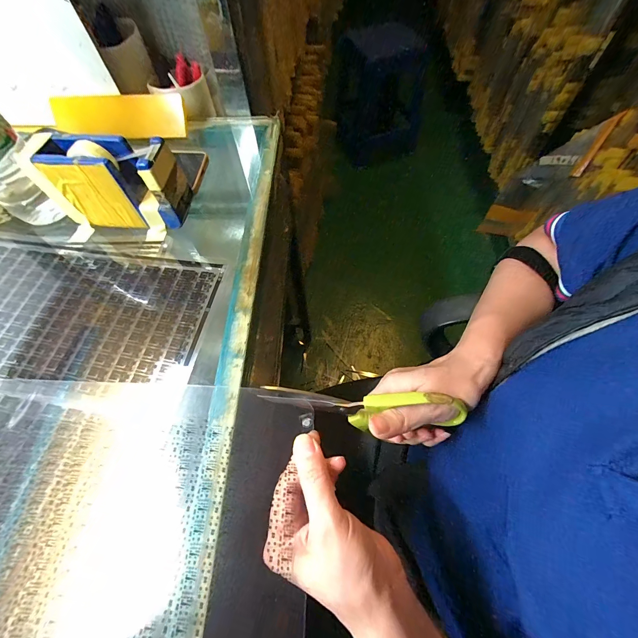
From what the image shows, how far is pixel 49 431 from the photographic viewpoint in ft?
0.786

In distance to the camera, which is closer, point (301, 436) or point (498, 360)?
point (301, 436)

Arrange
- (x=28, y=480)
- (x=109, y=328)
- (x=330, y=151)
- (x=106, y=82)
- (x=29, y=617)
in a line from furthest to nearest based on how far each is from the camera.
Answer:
1. (x=330, y=151)
2. (x=106, y=82)
3. (x=109, y=328)
4. (x=28, y=480)
5. (x=29, y=617)

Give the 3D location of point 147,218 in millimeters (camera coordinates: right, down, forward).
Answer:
(-188, -110, 330)

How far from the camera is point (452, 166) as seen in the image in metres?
1.349

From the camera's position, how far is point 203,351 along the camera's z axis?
0.272 m

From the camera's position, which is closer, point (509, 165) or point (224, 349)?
point (224, 349)

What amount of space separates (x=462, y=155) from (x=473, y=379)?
1394mm

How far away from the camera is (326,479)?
8.02 inches

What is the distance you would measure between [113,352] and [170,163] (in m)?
0.192

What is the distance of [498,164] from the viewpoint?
118.5cm

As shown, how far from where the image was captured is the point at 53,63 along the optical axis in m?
0.386

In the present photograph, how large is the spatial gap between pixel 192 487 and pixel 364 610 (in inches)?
5.26

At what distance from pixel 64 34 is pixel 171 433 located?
0.486 metres

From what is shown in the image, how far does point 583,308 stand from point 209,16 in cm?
50.0

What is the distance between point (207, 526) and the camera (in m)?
0.204

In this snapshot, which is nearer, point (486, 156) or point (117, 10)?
point (117, 10)

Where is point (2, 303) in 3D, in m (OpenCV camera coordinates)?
(-0.323, -0.015, 0.306)

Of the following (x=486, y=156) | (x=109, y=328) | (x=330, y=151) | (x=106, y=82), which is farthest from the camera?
(x=486, y=156)

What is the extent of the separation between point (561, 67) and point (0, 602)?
1431 millimetres

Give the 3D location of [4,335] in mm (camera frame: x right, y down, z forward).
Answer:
(-301, 15, 287)

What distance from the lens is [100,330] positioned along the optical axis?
0.935 ft

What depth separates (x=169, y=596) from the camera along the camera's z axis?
0.621ft
